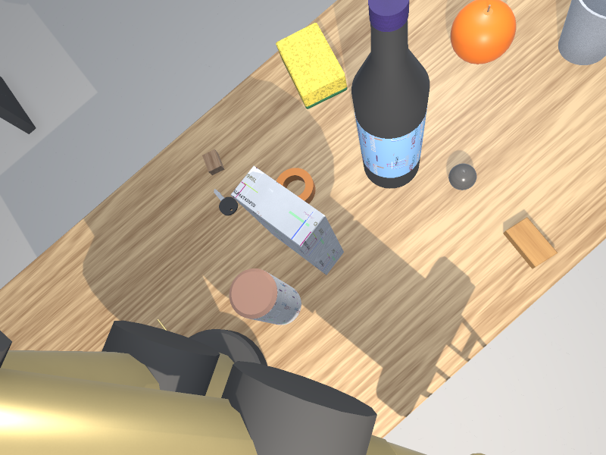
[INFO] the box at (289, 219) to the block at (213, 162) straight line: 26 centimeters
[INFO] distance from camera to the bottle at (390, 98): 40 centimeters
[INFO] viewer distance to the block at (213, 162): 65 centimeters
[INFO] deeper of the box at (289, 219) and the point at (420, 236): the point at (420, 236)
[INFO] farther from viewpoint the point at (305, 340) vs the point at (285, 378): the point at (305, 340)
[INFO] the point at (539, 145) depth estimate: 57 centimeters
[INFO] depth of the point at (126, 410): 22 centimeters
